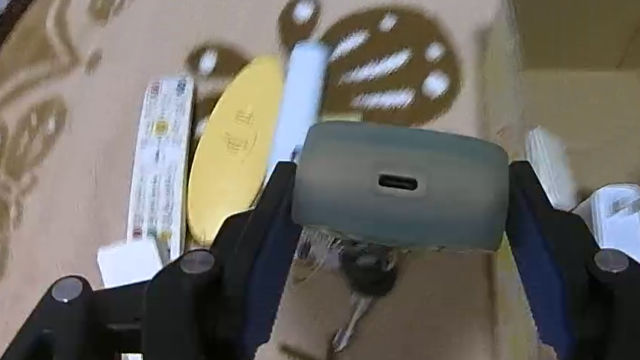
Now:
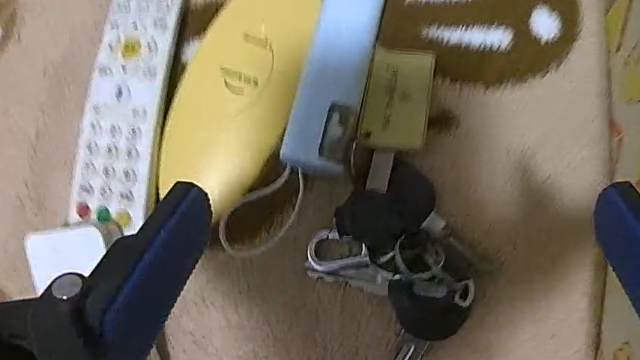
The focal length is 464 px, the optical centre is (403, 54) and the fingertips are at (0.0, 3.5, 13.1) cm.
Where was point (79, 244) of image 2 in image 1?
[139, 253]
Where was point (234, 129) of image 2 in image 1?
[234, 174]
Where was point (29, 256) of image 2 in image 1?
[101, 267]
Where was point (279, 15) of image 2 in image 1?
[257, 99]
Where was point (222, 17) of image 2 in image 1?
[220, 103]
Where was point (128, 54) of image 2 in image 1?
[160, 131]
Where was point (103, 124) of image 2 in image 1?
[148, 177]
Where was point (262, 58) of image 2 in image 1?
[248, 128]
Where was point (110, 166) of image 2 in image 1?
[155, 203]
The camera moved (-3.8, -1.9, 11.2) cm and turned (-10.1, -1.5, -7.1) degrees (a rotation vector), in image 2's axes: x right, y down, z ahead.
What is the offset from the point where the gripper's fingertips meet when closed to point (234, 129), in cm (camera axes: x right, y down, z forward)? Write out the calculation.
Match in image 1: (234, 174)
Lens distortion: too large to triangulate
Depth ≈ 19.3 cm
Right of the camera ≈ -7.4 cm
Down from the camera ≈ 3.3 cm
From the fingertips = (right, down, depth) − fingertips = (-7.4, 3.3, 19.3) − (0.0, 3.5, 13.1) = (-7.4, -0.2, 6.2) cm
Between the fingers? no
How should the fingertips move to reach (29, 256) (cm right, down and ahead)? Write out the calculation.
Match in image 1: (101, 267)
Lens distortion: too large to triangulate
Depth ≈ 13.6 cm
Right of the camera ≈ -16.1 cm
Down from the camera ≈ 8.7 cm
From the fingertips = (right, down, depth) − fingertips = (-16.1, 8.7, 13.6) − (0.0, 3.5, 13.1) = (-16.1, 5.2, 0.5) cm
Between the fingers? no
